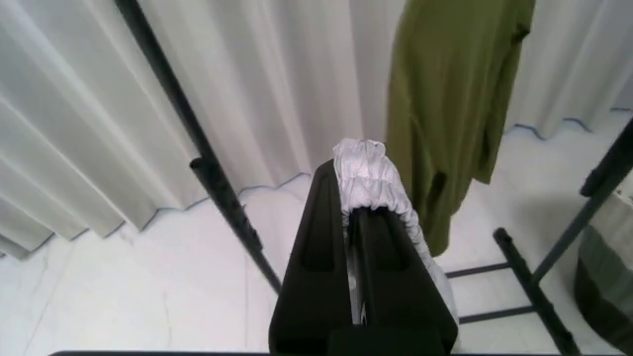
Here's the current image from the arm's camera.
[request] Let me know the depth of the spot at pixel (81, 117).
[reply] About 1064 millimeters
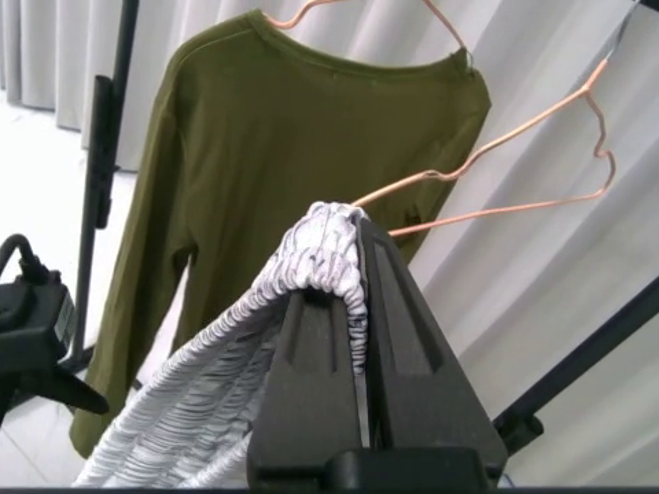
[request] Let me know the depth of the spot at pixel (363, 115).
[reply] About 472 millimeters
